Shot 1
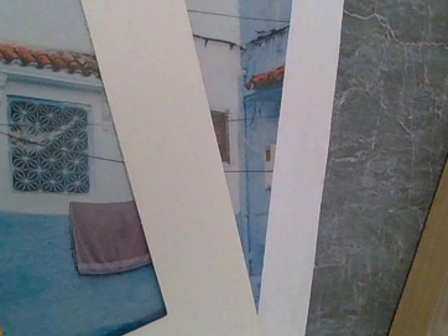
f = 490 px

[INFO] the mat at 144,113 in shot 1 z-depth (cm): 11.9
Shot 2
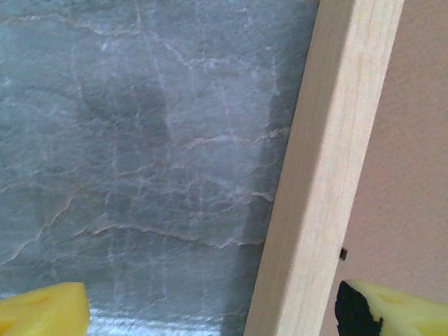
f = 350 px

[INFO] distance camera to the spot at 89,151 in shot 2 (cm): 12.2
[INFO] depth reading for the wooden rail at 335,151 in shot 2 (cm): 12.5
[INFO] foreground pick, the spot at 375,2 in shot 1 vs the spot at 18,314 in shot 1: spot at 18,314 in shot 1
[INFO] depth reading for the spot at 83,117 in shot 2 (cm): 12.0
